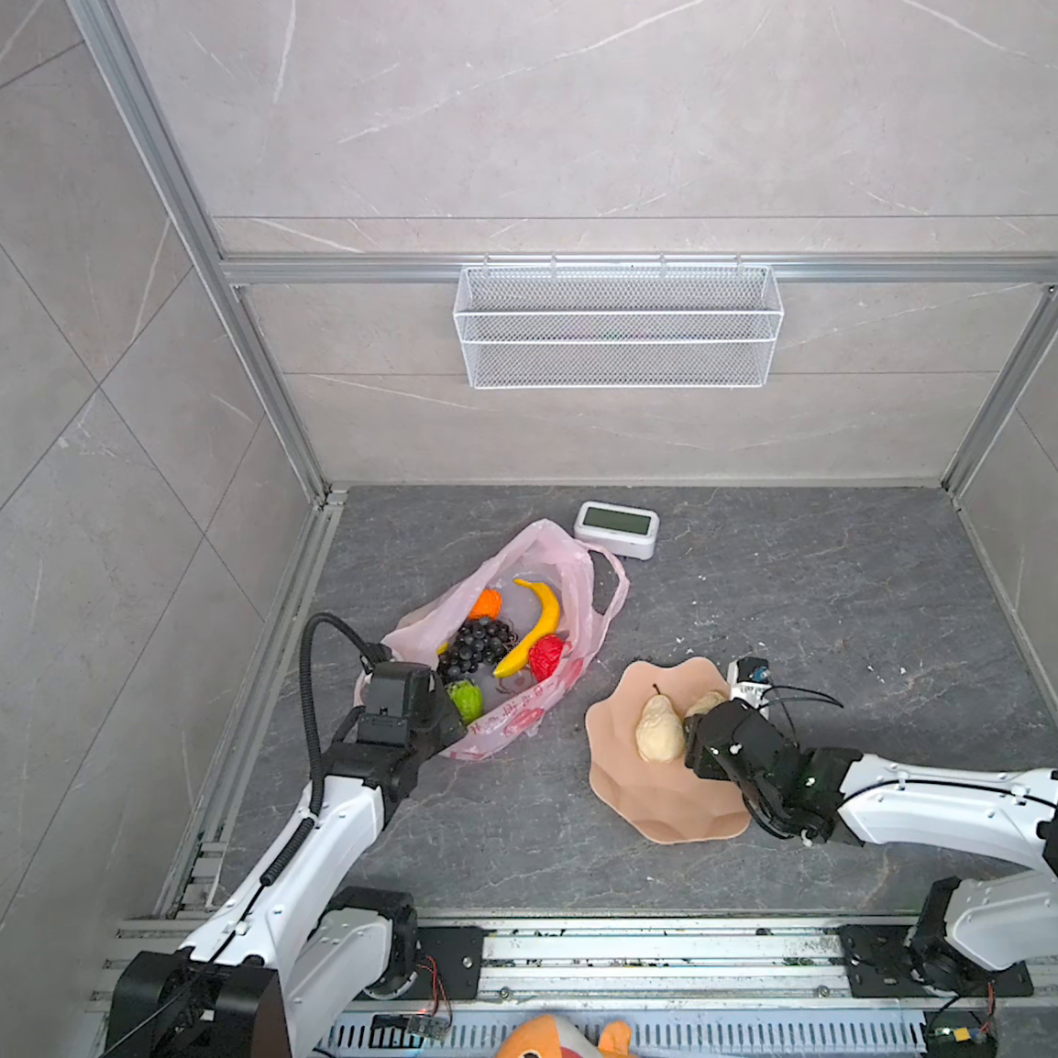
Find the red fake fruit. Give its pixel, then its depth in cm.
(543, 653), 93.3 cm
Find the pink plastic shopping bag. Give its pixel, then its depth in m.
(586, 587), 0.948 m
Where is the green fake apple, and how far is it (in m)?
(468, 698), 0.894 m
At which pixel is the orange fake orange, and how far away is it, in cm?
(489, 605), 100.6 cm
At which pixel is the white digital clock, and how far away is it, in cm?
(629, 532), 110.6 cm
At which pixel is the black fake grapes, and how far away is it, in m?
(477, 644), 0.960 m
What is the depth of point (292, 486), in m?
1.21
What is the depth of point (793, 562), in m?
1.12
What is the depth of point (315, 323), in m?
1.01
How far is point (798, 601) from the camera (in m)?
1.07
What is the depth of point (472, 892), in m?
0.80
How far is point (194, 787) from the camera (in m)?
0.91
